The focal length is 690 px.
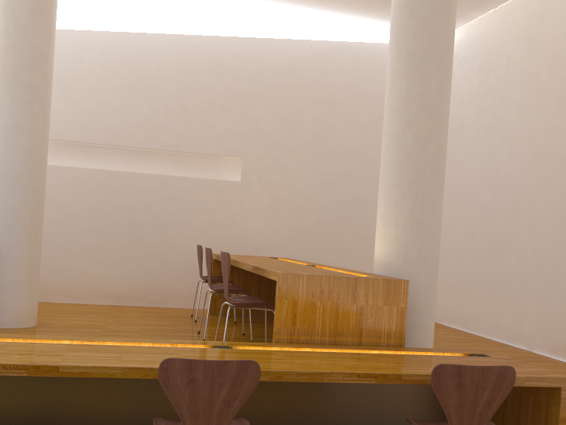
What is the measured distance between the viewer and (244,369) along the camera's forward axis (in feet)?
8.56

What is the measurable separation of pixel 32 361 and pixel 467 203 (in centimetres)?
522

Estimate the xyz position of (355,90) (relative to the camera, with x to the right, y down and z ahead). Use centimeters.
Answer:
(81, -135, 770)

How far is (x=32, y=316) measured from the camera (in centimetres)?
522

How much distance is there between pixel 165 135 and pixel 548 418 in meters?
5.02

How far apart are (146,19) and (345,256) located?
10.8 ft

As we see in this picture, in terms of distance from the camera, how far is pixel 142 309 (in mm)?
6857

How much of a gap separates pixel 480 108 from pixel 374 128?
4.09 ft

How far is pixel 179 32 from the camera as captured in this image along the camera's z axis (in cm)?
742

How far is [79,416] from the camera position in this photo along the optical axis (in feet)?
11.3

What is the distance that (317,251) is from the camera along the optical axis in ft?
24.8

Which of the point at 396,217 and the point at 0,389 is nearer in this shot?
the point at 0,389

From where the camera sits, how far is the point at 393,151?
4.45 meters

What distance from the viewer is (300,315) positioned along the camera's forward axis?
3.75m

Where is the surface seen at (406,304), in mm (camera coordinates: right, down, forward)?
(702, 525, 3886)

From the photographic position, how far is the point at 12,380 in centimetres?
338

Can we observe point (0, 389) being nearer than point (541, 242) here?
Yes

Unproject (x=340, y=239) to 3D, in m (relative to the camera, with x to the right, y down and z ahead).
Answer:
(0.64, 0.30, 7.62)

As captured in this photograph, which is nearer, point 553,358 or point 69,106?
point 553,358

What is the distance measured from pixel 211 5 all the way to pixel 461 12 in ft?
8.56

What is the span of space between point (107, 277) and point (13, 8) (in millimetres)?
2897

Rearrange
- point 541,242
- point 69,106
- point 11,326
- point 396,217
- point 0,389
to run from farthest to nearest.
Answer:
point 69,106, point 541,242, point 11,326, point 396,217, point 0,389

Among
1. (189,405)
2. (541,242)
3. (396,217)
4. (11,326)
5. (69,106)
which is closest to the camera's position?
(189,405)
